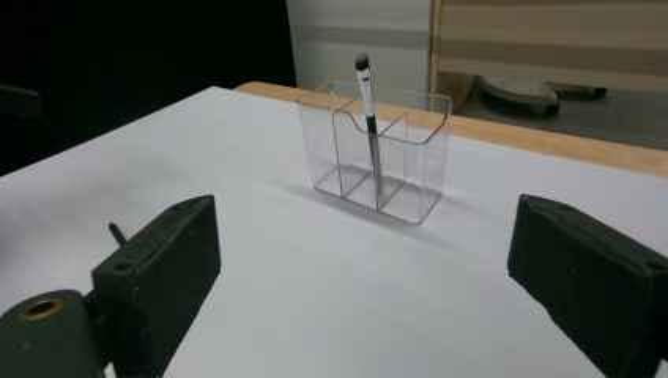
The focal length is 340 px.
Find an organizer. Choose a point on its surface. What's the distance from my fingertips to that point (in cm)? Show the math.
Where the fingertips would meet: at (360, 208), depth: about 11.2 cm
Organizer: at (386, 177), depth: about 29.9 cm
Ahead = object depth - fingertip depth = 29.9 - 11.2 = 18.7 cm
Right of the fingertips: about 3.8 cm
Down from the fingertips: about -1.7 cm
Straight-line distance = sqrt(ahead^2 + right^2 + down^2) = sqrt(18.7^2 + 3.8^2 + (-1.7)^2) = 19.2 cm
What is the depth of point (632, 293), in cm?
6.1
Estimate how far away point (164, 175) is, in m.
0.432
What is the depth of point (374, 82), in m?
1.674
